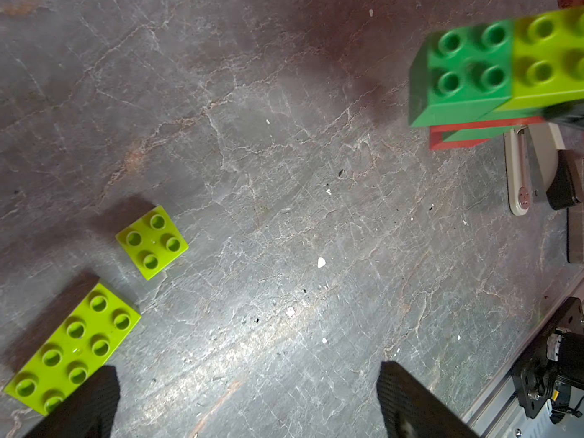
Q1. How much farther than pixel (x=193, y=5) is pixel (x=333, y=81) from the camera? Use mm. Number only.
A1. 72

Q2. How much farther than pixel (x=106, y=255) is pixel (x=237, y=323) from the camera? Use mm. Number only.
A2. 47

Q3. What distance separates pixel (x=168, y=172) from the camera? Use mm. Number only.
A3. 185

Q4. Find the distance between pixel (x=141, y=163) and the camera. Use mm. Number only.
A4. 175

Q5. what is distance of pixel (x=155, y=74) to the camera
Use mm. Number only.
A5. 182

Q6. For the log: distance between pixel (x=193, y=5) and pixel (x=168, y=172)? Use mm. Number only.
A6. 119

